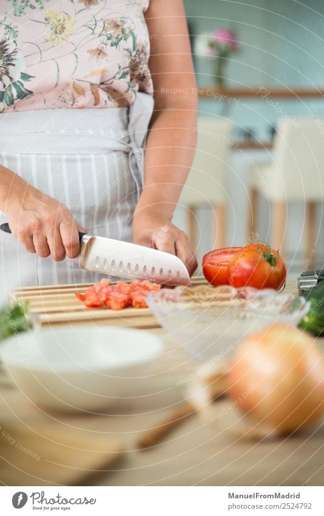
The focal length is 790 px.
Q: Camera distance of the glass bowl at (221, 315)?
A: 103.7 cm.
Q: Measure the glass bowl at (221, 315) for me, longest side.
A: 19.8 cm.
Q: Report the depth value at the wooden cutting board at (76, 310).
A: 111.9 cm.
